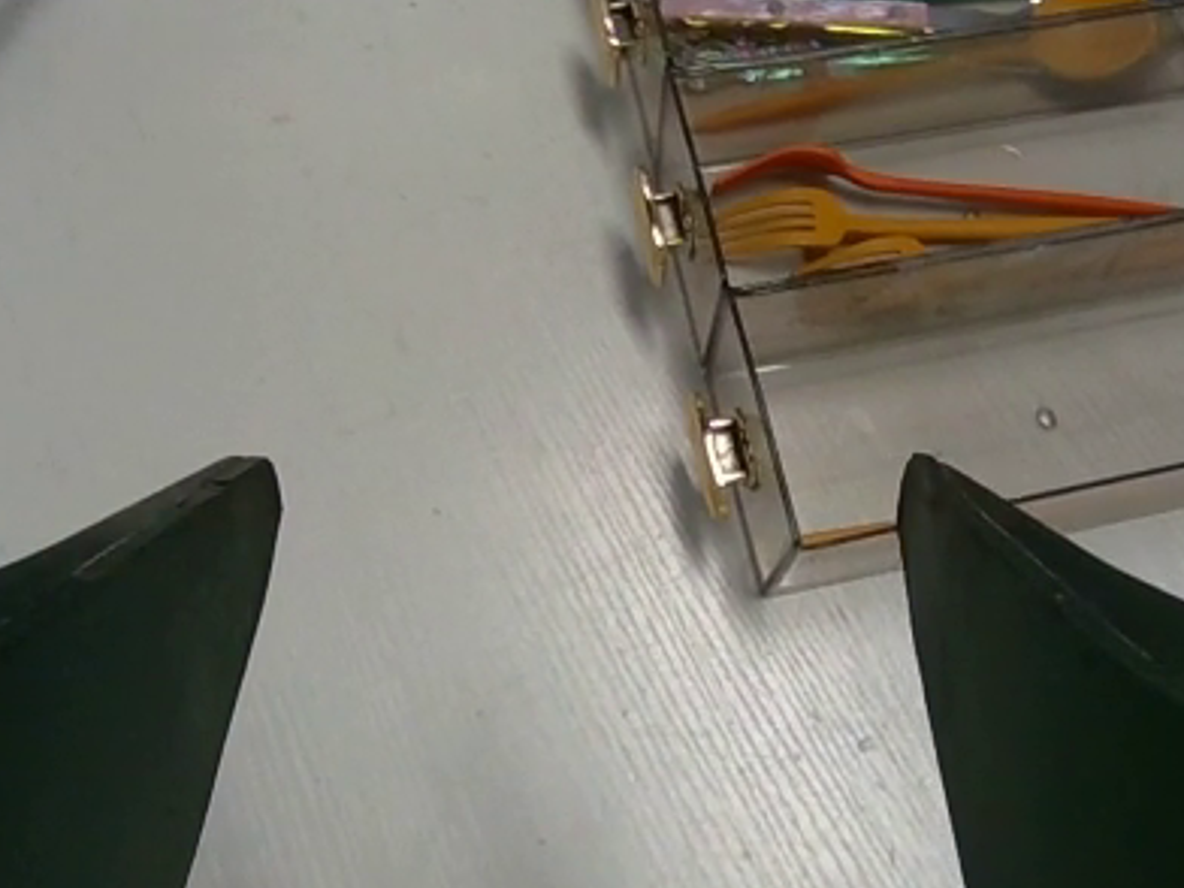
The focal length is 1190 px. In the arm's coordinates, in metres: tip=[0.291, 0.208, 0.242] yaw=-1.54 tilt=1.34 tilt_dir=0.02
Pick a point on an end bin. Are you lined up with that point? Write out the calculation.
End bin: at (1119, 357)
Where the gripper would land if it went straight down: (570, 747)
Error right in the picture ≈ 0.187 m
Error up in the picture ≈ 0.131 m
Picture right, in the arm's axes = (cos(yaw), sin(yaw)) = (cos(-1.54), sin(-1.54)) = (0.031, -1.000)
Picture up, in the arm's axes = (-sin(yaw), cos(yaw)) = (1.000, 0.031)
Move = error right * picture right + error up * picture up = 0.187 * (0.031, -1.000) + 0.131 * (1.000, 0.031) = (0.137, -0.183) m
Goal = tip + move = (0.291, 0.208) + (0.137, -0.183) = (0.428, 0.025) m
Distance to move = sqrt(0.137^2 + (-0.183)^2) = 0.229 m
Lined up (within 0.02 m)? 0.229 >= 0.02, so no
